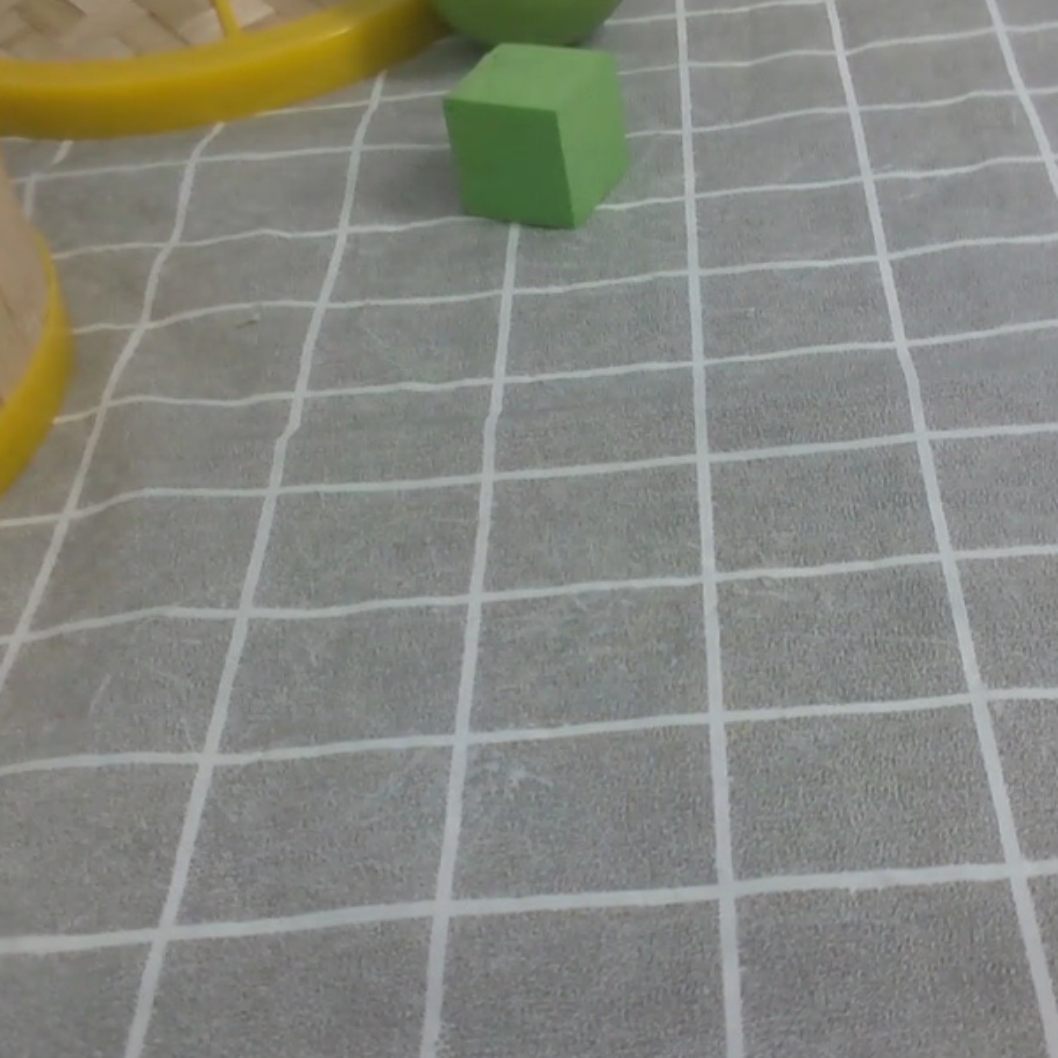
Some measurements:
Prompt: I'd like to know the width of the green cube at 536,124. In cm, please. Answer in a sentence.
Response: The physical width of the green cube at 536,124 comes out to 4.9 cm.

